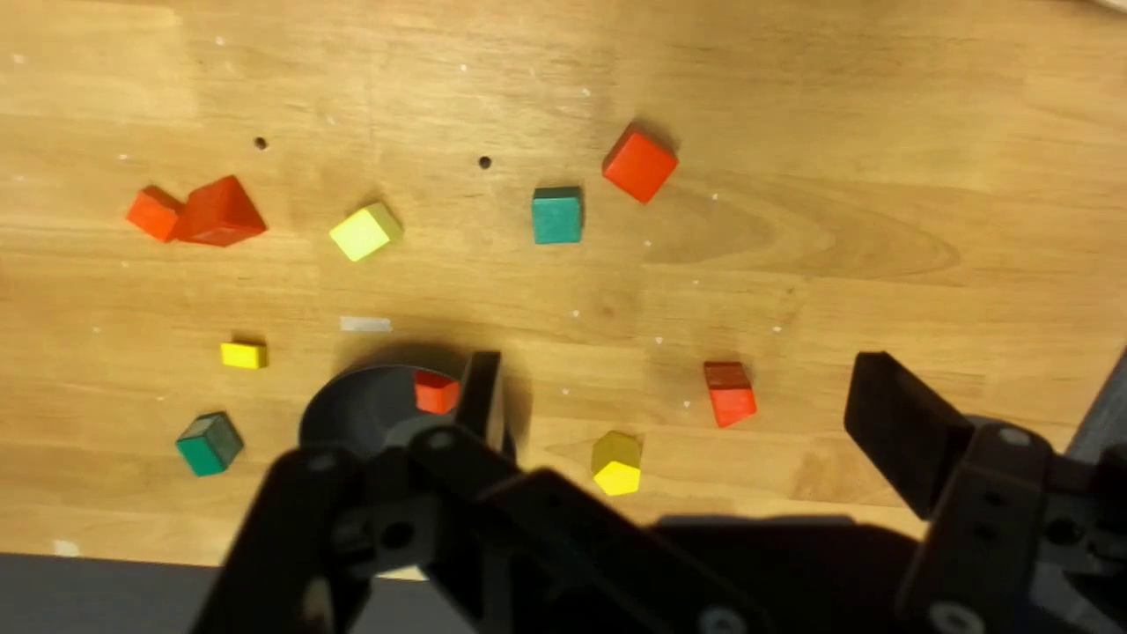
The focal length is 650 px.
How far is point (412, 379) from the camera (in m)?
0.540
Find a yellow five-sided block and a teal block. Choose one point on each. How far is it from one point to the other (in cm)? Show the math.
Yellow five-sided block: at (370, 230), depth: about 45.4 cm
Teal block: at (557, 208), depth: about 44.2 cm
Gap across the image: about 13.3 cm
Depth gap = 45.4 - 44.2 = 1.2 cm
Straight-line distance = sqrt(gap across the image^2 + depth gap^2) = sqrt(13.3^2 + 1.2^2) = 13.4 cm
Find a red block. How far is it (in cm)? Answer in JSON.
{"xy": [221, 221], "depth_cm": 44.5}
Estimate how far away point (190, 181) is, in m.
0.473
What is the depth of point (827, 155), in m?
0.448
